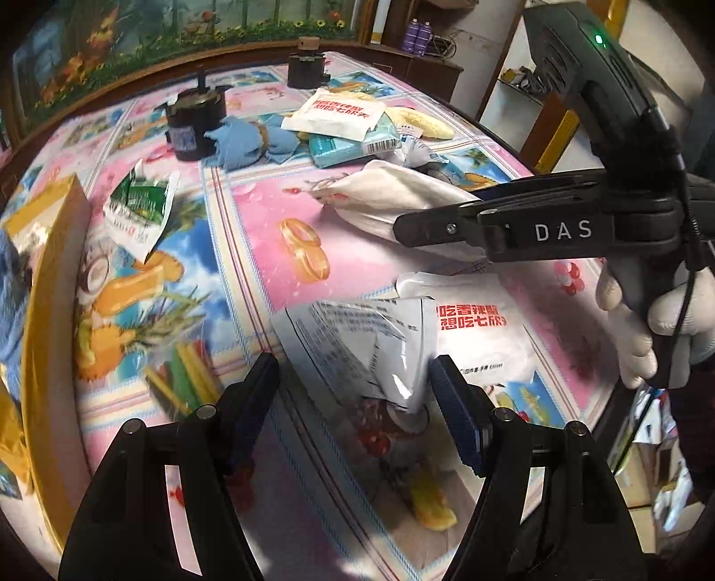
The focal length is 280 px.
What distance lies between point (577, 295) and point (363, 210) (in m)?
0.201

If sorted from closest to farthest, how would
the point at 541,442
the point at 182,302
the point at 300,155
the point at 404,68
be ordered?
the point at 541,442, the point at 182,302, the point at 300,155, the point at 404,68

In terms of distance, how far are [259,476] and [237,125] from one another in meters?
0.236

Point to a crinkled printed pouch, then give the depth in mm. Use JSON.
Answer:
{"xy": [357, 339], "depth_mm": 122}

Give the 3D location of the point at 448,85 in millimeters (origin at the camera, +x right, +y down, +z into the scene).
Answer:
(549, -1201, 1195)

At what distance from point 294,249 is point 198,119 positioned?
0.149 metres

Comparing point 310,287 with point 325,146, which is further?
point 325,146

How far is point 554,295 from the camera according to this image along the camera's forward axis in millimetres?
180

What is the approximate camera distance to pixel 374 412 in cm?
11.8

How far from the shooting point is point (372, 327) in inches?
4.85

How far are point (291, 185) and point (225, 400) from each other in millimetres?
167

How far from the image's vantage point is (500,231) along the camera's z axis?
8.3 centimetres

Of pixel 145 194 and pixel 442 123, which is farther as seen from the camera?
pixel 442 123

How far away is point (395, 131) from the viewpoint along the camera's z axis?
199mm

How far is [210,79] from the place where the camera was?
0.364m

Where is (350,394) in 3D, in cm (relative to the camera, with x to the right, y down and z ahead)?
(-0.2, 4.6, 11.9)

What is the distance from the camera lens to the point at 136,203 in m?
0.142

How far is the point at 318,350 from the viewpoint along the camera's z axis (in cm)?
12.4
